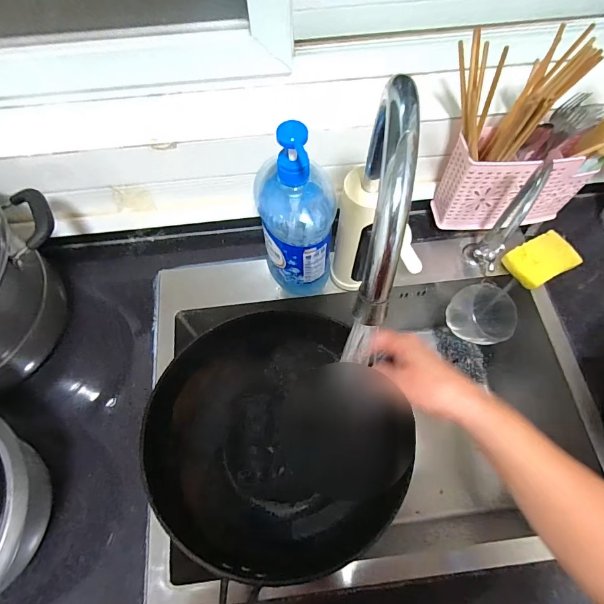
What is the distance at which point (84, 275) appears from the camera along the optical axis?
596 mm

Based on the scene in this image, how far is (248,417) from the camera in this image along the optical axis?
1.826ft

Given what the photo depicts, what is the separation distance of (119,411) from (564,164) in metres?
0.67

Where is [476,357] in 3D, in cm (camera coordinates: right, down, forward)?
(31.6, 10.1, 69.5)

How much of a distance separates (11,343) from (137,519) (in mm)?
268

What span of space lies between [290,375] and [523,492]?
0.34 m

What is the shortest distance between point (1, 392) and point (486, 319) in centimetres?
72.5

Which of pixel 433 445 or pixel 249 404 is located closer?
pixel 249 404

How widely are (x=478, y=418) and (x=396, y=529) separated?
1.098 ft

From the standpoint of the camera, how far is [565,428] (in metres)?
0.53

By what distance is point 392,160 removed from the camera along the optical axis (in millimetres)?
235

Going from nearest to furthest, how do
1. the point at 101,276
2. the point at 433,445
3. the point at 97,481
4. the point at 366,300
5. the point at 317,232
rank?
the point at 366,300
the point at 317,232
the point at 97,481
the point at 101,276
the point at 433,445

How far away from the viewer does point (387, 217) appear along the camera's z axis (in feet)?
0.79

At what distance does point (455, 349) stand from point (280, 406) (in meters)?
0.36

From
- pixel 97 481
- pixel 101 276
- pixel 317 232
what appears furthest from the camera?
pixel 101 276

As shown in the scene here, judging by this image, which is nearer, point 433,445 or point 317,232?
point 317,232

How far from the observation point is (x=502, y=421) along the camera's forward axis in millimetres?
317

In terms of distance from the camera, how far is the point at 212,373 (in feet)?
1.81

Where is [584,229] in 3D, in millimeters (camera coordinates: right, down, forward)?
(493, -126, 668)

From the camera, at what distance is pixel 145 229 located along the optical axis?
625 mm

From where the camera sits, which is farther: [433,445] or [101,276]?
[433,445]

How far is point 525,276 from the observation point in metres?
0.57

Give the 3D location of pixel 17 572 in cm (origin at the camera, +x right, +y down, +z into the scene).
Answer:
(-31.9, 30.4, 42.9)
